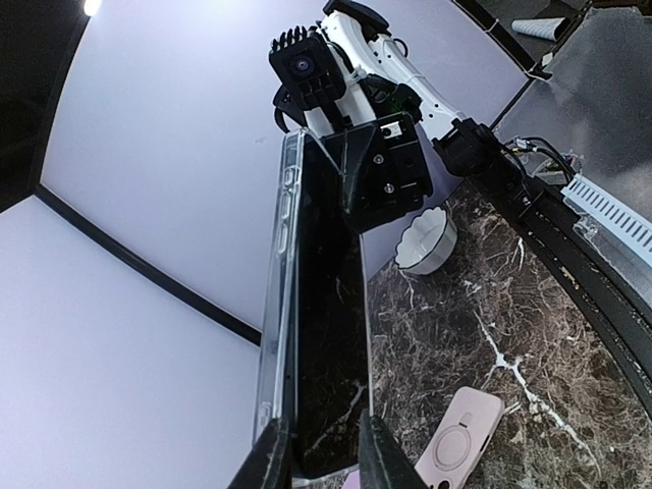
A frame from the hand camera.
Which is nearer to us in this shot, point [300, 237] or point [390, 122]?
point [300, 237]

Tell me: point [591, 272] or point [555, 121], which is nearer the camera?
point [591, 272]

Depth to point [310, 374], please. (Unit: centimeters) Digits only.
10.5

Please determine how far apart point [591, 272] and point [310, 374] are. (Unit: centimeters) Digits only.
37.2

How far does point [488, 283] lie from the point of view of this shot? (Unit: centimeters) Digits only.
46.1

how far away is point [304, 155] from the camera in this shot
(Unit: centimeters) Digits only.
14.9

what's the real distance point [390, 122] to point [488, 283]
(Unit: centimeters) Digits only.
33.3

